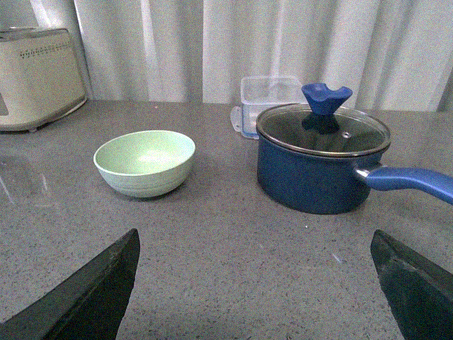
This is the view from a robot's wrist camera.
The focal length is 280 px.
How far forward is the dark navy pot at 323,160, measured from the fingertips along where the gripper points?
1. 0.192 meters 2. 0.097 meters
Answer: 1. 0.192 meters
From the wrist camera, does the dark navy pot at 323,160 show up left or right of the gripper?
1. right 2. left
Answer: 1. right
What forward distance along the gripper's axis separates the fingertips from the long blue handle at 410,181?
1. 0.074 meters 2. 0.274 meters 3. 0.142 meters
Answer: 3. 0.142 meters
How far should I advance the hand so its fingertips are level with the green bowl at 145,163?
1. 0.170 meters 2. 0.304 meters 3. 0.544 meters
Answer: 2. 0.304 meters
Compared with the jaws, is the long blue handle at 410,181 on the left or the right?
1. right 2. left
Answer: 1. right
